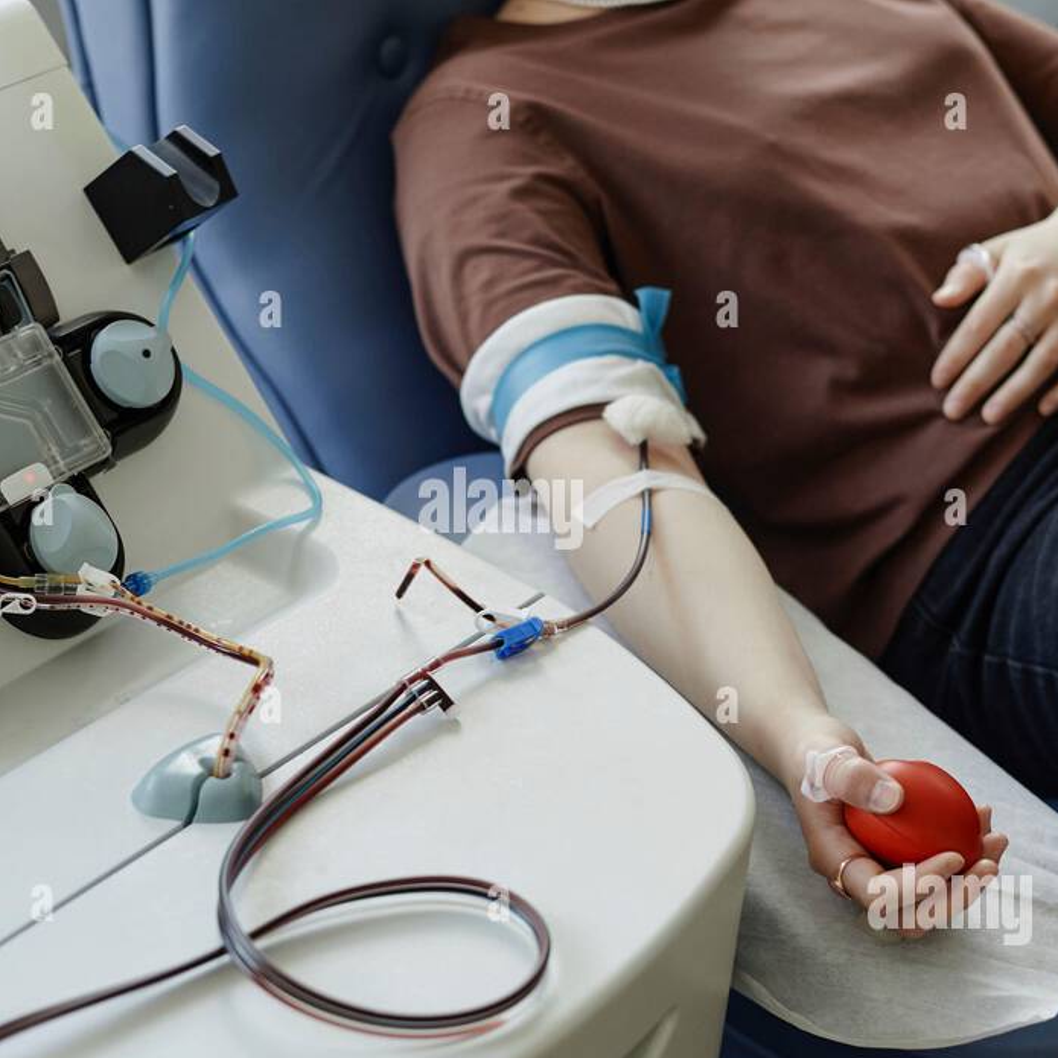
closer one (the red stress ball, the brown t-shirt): the red stress ball
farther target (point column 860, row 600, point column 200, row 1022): point column 860, row 600
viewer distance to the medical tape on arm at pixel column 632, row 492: 1.41 m
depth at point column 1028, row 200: 1.65 m
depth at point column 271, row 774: 1.22 m
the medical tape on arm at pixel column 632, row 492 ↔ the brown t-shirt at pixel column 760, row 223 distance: 0.24 m
